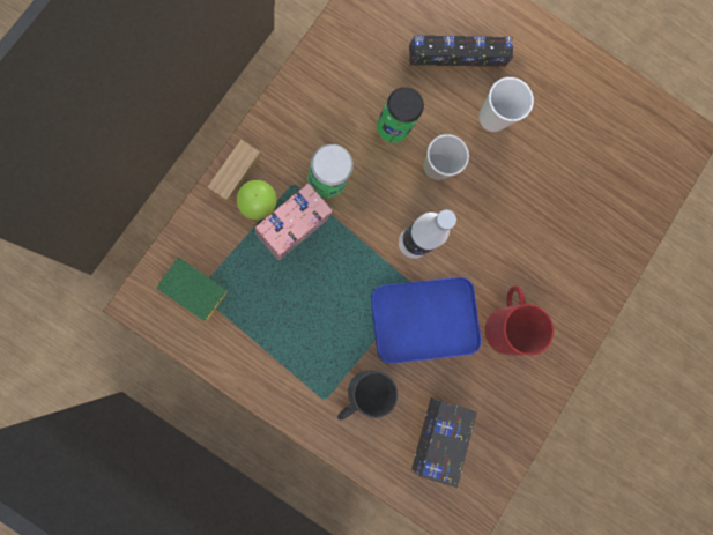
### Tell me the distance from the camera to the mug @ 370,395. Give it in metres. Format: JSON
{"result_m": 1.20}

### How far away does the box @ 444,443 sit from the point where this was shot? Give it in metres. Format: JSON
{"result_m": 1.14}

### From the camera, how far is the can @ 329,170? Give it in metres. Format: JSON
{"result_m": 1.13}

### Figure out whether point 656,148 or point 608,46 is nearer the camera. Format: JSON
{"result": "point 656,148"}

### How far back from the lens is point 633,134? Give it in metres. Format: JSON
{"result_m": 1.34}

### Distance of point 520,108 from camera < 3 meters? Format: JSON
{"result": true}

### Less than 0.6 meters from the camera: is that where point 468,304 is? Format: JSON
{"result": false}

### how far apart the mug @ 370,395 and the box @ 444,443
Give it in metres. Format: JSON
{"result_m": 0.16}

